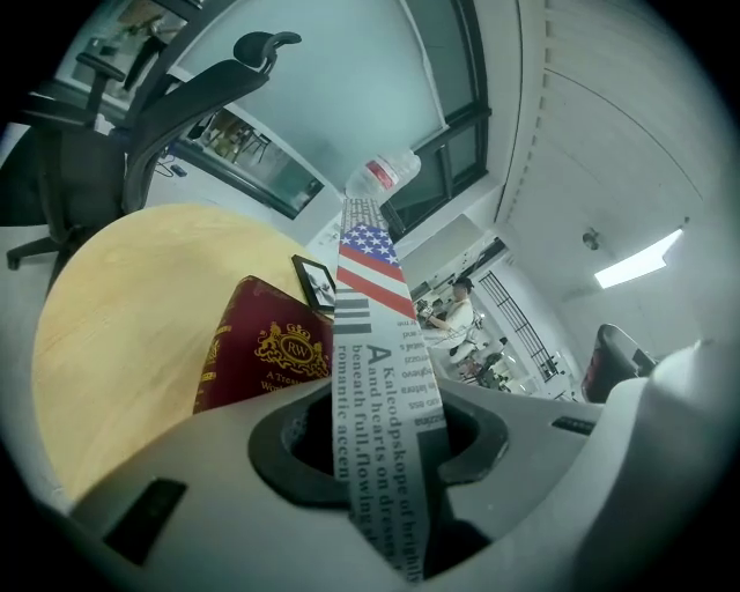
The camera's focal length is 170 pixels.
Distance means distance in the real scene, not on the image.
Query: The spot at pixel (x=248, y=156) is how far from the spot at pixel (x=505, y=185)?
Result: 284.8 cm
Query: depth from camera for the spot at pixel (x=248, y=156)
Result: 82.5 cm
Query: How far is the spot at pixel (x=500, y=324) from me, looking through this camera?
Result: 706.7 cm
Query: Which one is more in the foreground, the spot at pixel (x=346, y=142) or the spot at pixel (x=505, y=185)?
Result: the spot at pixel (x=346, y=142)
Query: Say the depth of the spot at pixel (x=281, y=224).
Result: 115.8 cm
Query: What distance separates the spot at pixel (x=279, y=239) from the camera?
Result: 37.7 cm
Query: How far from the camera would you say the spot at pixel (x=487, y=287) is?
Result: 739.7 cm
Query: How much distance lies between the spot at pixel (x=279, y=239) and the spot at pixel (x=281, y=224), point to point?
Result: 97.4 cm
